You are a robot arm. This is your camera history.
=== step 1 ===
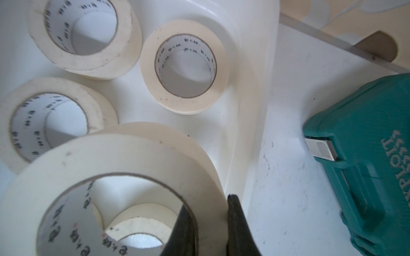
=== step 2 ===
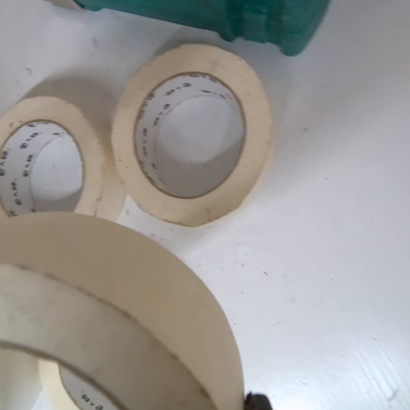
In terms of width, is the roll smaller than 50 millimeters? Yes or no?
No.

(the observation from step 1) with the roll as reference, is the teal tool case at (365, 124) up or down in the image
Down.

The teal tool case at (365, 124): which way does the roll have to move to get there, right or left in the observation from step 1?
Right.

